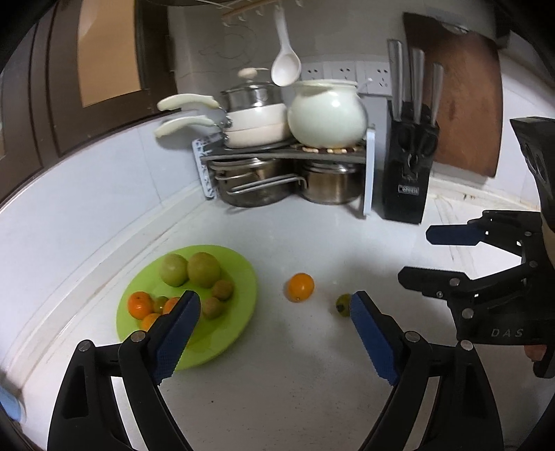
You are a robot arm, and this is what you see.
depth check: the spot at (309,216) vs the spot at (390,107), which is farther
=> The spot at (309,216).
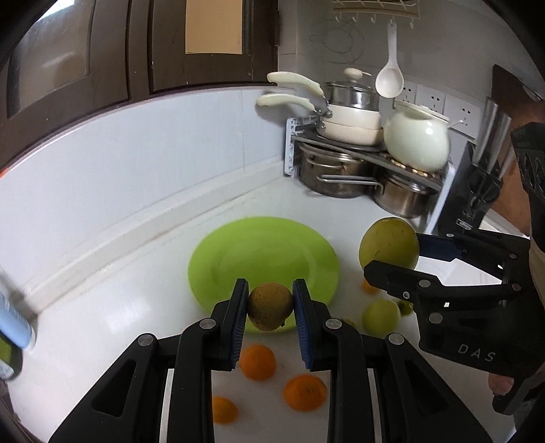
depth check: the spot at (251,186) vs the spot at (221,287), which is farther
=> The spot at (251,186).
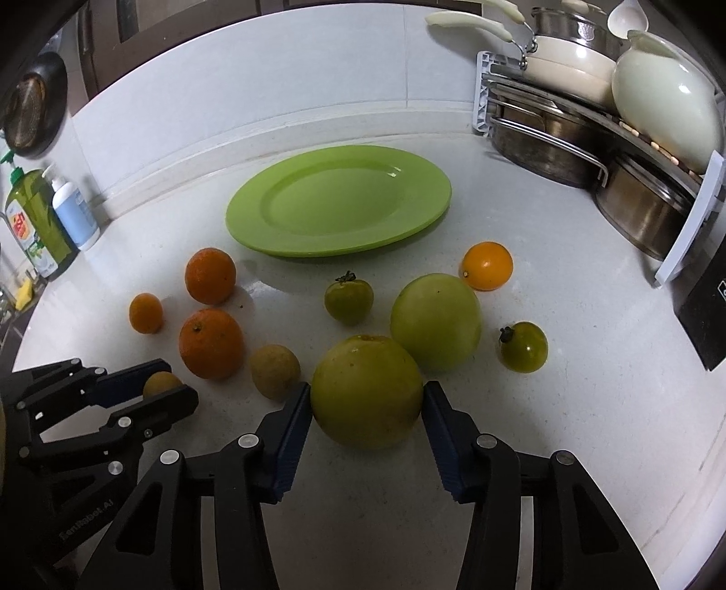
depth check: the spot at (198,206) vs the spot at (230,430), which is farther
=> The spot at (198,206).
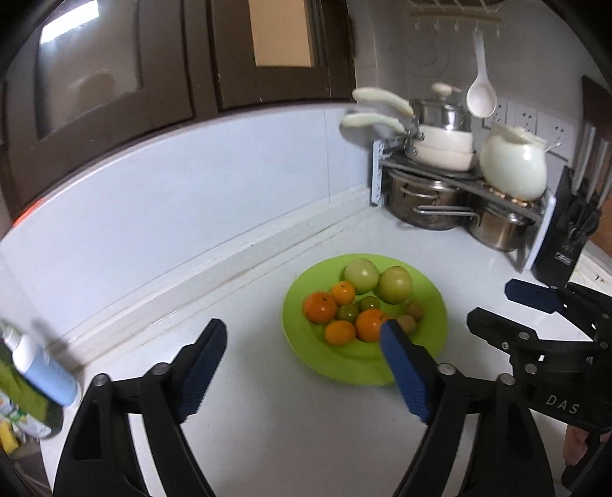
depth check: the spot at (393,416) vs the spot at (222,331), which is farther
=> The spot at (393,416).
